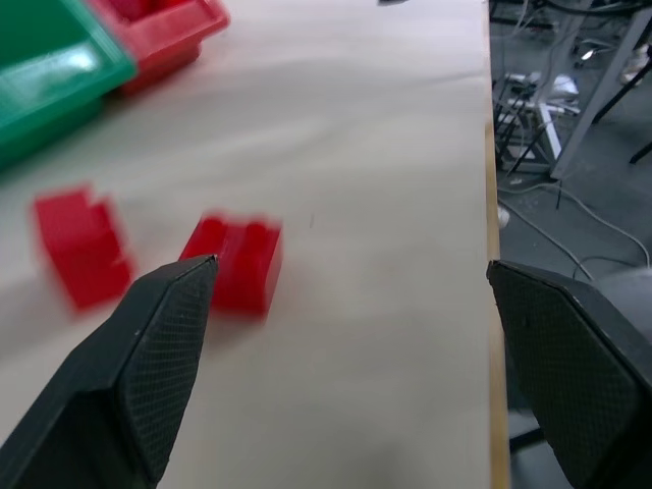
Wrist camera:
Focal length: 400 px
Sweeping your gaze down the frame from its upper edge, which would you notice first, the red block at (x=75, y=226) or the green block at (x=62, y=60)?
The green block.
If fog creeps into the image from the top edge, which of the green block at (x=62, y=60) or the red block at (x=75, y=226) is swallowed first?
The green block.
